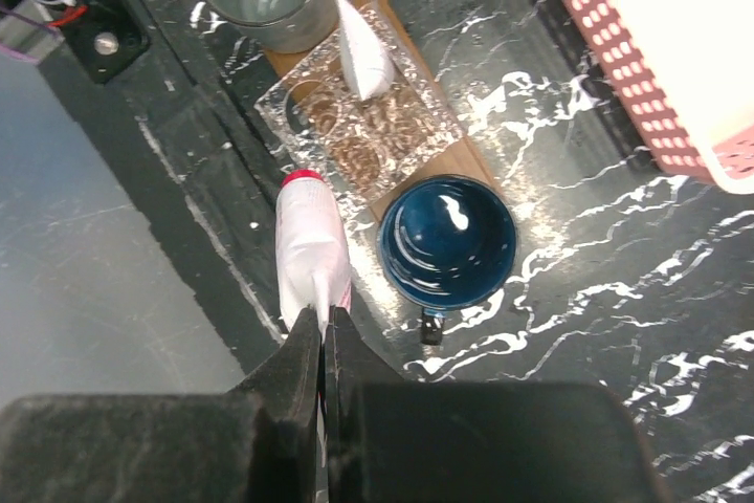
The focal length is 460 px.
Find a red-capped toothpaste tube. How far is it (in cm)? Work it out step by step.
Location: (309, 238)
Edge pixels: (275, 255), (346, 249)
Size in pixels = √((346 − 275)² + (255 − 249)²) = 71 px
Actual size ≈ 2.7 cm
Depth = focal length × actual size / size in pixels = 460 × 2.7 / 71 = 17.5 cm
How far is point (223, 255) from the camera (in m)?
0.44
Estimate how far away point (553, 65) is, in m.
0.36
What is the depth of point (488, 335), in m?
0.41
